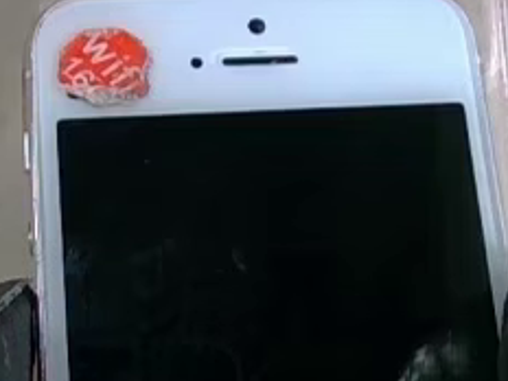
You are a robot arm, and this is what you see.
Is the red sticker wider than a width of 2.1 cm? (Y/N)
N
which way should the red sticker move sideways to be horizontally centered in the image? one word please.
Right
